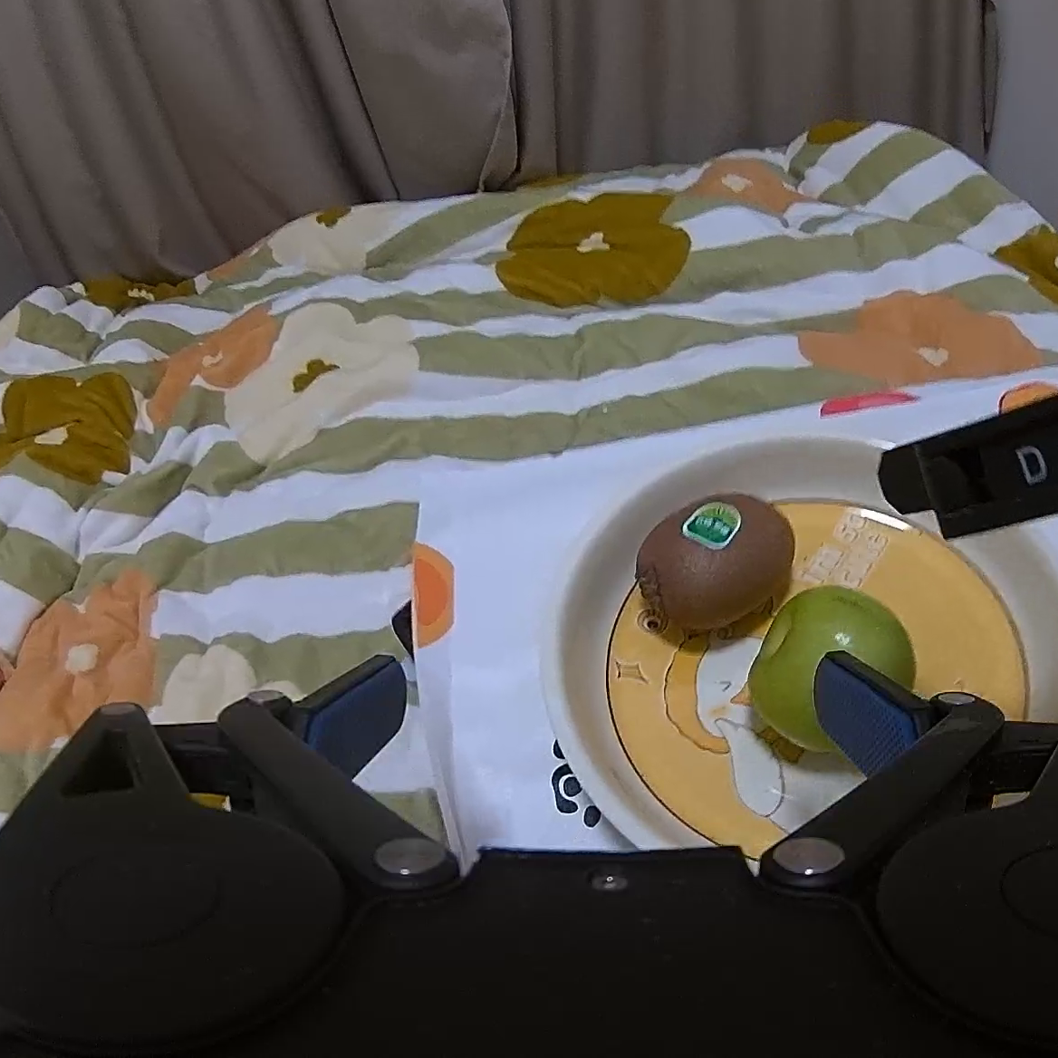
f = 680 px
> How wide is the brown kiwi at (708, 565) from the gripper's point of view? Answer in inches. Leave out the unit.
2.3
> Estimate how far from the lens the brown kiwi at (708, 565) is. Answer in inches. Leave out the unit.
9.0
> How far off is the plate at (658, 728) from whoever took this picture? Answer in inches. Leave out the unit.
8.8
